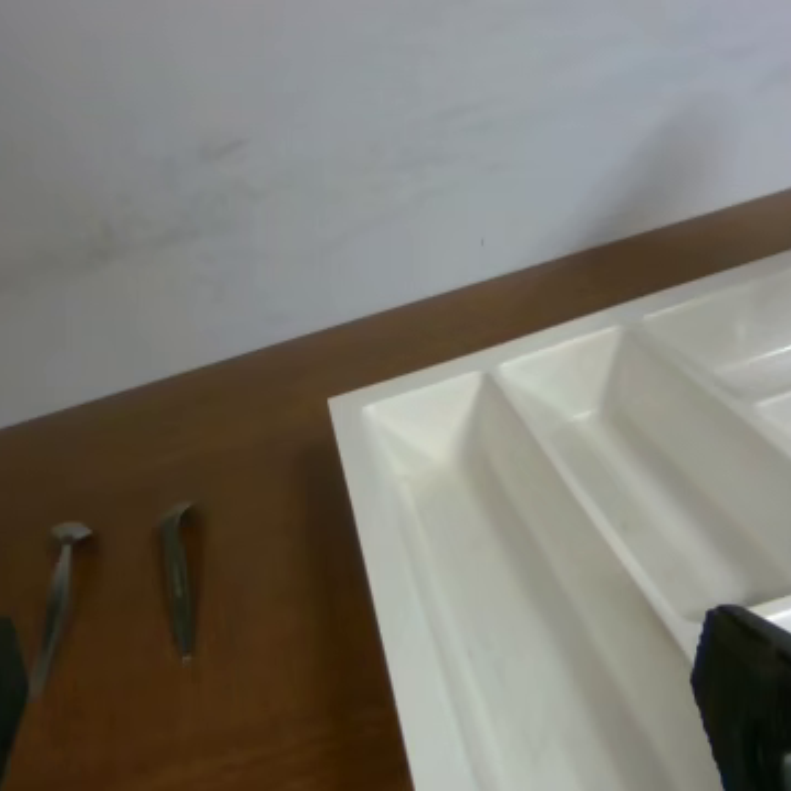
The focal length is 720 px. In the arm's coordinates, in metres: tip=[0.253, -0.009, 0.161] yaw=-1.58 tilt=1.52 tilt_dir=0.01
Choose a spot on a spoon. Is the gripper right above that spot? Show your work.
Spoon: pixel (67, 535)
Spot straight below the gripper: below the picture
Gap right in the picture ≈ -0.242 m
Gap up in the picture ≈ 0.282 m
Picture right, in the arm's axes = (cos(yaw), sin(yaw)) = (cos(-1.58), sin(-1.58)) = (-0.009, -1.000)
Picture up, in the arm's axes = (-sin(yaw), cos(yaw)) = (1.000, -0.009)
Move = gap right × picture right + gap up × picture up = -0.242 × (-0.009, -1.000) + 0.282 × (1.000, -0.009) = (0.284, 0.239) m
New position = tip + move = (0.253, -0.009) + (0.284, 0.239) = (0.537, 0.230) m
Length of the move = √(0.284² + 0.239²) = 0.371 m
Lined up (within 0.02 m)? 0.371 ≥ 0.02, so no
